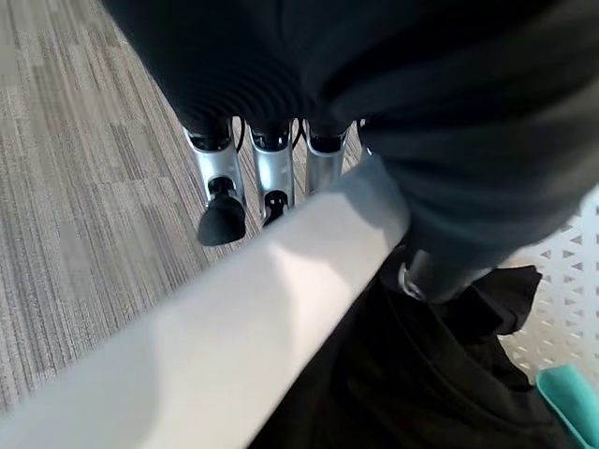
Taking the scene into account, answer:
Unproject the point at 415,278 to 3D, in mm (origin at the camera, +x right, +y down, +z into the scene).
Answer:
(38, 13, 101)

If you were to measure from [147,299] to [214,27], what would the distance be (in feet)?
2.13

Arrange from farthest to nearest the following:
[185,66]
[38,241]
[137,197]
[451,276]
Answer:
[137,197] > [38,241] > [451,276] > [185,66]

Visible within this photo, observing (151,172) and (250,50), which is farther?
(151,172)

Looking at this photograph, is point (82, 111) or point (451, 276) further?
point (82, 111)

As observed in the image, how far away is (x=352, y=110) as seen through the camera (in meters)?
0.07

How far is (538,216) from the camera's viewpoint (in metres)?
0.06

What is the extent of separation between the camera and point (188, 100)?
79mm

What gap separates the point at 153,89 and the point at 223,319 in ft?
3.14

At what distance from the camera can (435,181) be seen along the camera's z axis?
0.07 meters

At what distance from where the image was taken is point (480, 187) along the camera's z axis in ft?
0.20

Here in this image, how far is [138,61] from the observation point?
82.2 centimetres

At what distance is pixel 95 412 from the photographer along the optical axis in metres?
0.05

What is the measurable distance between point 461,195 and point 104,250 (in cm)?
70.3

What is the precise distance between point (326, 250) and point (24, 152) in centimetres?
82.4

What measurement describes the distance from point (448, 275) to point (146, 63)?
3.86 inches

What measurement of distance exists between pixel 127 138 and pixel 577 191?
0.86m

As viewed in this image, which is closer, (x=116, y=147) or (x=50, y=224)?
(x=50, y=224)

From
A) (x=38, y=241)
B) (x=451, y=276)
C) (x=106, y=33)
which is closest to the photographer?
(x=451, y=276)

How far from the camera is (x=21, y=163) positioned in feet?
1.96

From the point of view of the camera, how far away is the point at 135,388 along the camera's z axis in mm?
49

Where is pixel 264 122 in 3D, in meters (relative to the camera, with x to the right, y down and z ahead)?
(-0.013, -0.036, 0.089)

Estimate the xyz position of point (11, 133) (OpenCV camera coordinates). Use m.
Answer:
(-0.623, -0.231, 0.613)
